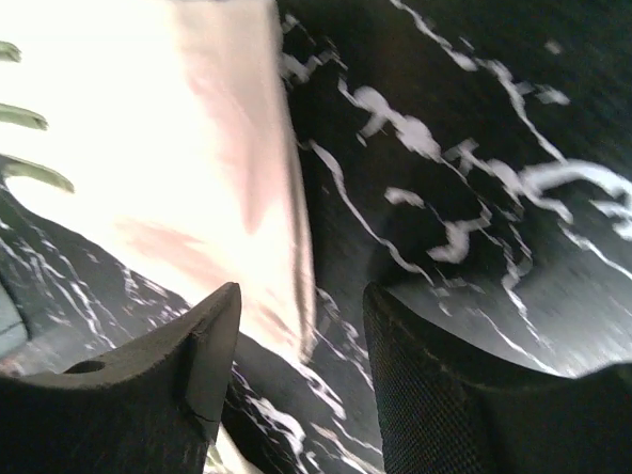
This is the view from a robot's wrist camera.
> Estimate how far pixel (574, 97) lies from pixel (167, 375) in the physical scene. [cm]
The distance is about 10.3 centimetres.
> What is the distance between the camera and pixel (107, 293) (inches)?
11.4 inches, roughly.
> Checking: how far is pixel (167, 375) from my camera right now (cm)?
That's 7.1 centimetres.
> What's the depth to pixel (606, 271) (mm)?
It's 108 millimetres away.
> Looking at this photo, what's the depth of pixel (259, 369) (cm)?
I'd say 22.3 centimetres.
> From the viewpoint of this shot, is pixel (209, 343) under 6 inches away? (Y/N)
Y
